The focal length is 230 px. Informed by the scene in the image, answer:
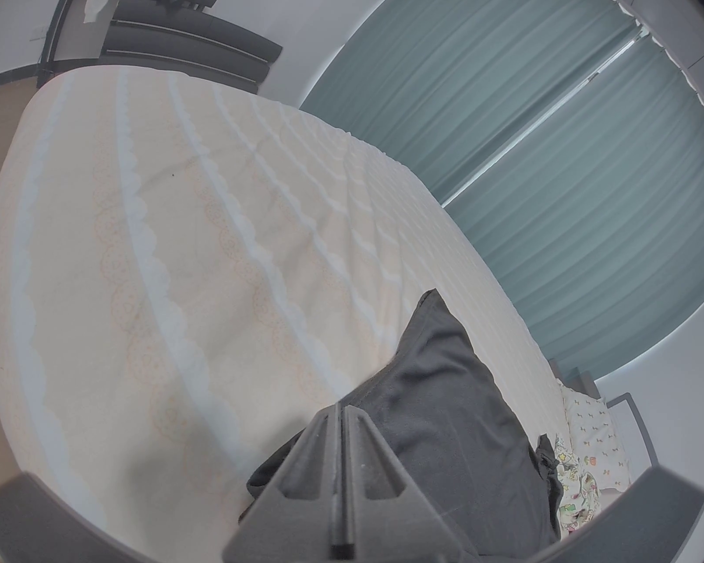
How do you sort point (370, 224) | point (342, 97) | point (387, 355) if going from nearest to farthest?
point (387, 355) → point (370, 224) → point (342, 97)

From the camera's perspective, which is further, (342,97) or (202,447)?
(342,97)

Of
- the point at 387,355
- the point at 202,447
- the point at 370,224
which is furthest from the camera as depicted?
the point at 370,224

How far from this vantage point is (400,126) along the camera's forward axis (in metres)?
1.475

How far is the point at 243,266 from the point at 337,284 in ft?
0.281

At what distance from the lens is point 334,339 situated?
0.550 feet

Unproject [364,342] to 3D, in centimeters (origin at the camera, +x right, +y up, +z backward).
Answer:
(1.0, -5.1, -18.7)

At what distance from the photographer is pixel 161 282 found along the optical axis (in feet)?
0.336

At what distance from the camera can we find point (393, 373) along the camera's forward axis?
6.37 inches

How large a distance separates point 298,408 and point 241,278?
0.090 meters

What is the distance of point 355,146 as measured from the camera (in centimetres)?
63.6

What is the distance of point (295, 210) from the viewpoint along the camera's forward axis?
0.231m

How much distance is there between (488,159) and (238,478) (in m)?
1.739

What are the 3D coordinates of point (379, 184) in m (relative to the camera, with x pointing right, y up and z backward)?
(0.069, 0.240, -0.538)

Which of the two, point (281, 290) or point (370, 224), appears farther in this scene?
point (370, 224)

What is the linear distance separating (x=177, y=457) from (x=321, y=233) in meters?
0.218

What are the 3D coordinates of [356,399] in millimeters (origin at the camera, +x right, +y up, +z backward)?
(4, -76, -136)

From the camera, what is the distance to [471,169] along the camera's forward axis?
1.328m

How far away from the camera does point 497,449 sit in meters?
0.224

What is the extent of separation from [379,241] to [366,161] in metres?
0.384

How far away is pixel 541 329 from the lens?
133.8 centimetres

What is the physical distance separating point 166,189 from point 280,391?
168 mm
